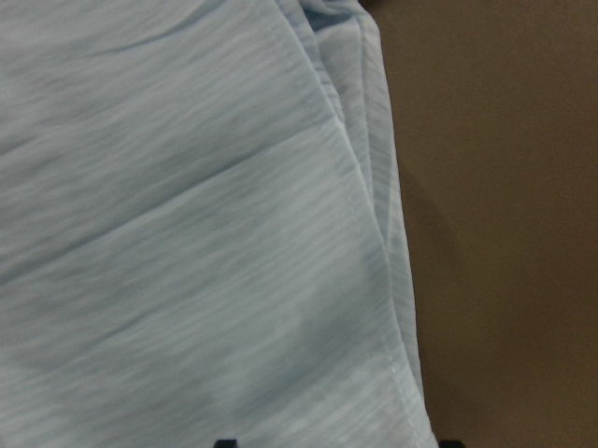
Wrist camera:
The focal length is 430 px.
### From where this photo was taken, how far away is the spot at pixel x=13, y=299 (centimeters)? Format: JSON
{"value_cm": 15.4}

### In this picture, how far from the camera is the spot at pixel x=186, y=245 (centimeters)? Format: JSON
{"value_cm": 15.6}

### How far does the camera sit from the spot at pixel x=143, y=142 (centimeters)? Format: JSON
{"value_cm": 15.8}

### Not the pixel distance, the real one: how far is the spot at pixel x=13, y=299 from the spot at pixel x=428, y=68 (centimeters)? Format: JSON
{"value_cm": 17.3}

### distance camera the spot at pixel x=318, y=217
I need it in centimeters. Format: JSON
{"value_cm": 15.7}

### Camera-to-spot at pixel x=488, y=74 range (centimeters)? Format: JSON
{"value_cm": 16.2}

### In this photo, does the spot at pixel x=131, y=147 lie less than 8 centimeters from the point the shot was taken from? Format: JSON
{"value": false}

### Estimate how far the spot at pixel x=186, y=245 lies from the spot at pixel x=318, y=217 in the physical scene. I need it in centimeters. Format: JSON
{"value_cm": 4.9}

